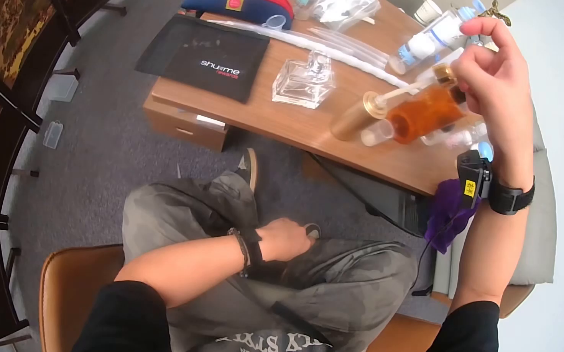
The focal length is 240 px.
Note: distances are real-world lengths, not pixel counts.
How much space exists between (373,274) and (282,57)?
0.44 m

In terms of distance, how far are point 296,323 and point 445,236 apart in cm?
35.2

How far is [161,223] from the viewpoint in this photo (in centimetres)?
34.6

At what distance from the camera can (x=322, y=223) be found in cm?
98.3

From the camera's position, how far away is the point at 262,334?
31.8cm

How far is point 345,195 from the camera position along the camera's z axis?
1.04 metres

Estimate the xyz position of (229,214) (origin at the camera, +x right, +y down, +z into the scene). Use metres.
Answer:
(-0.168, 0.124, 0.740)

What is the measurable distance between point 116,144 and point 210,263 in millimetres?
764

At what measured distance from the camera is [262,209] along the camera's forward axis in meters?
0.89

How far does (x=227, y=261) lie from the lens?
1.100 feet

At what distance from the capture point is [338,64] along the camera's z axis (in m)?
0.37

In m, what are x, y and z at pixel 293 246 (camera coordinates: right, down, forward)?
(0.020, 0.127, 0.413)

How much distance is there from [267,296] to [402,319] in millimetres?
419

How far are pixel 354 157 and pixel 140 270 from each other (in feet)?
1.20

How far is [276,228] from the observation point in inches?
16.12

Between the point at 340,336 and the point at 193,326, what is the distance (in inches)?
11.58

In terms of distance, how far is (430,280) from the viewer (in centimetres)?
101.4

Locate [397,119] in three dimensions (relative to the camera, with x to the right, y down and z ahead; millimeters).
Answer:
(207, -102, 380)
